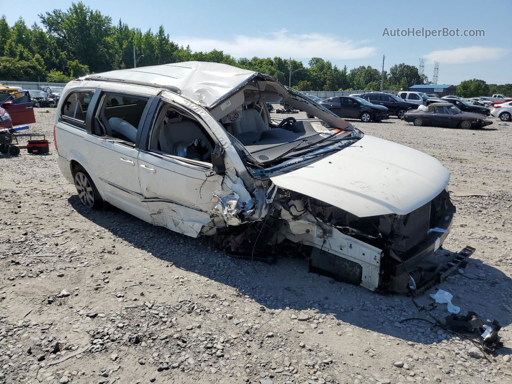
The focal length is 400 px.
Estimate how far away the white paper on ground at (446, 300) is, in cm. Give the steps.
Opposite edges: (430, 293), (457, 313)
Physical size ≈ 31.5 cm
Apparent size = √((457 − 430)² + (313 − 293)²) = 34 px
Distance = focal length × physical size ÷ apparent size = 400 × 31.5 ÷ 34 = 370.6 cm
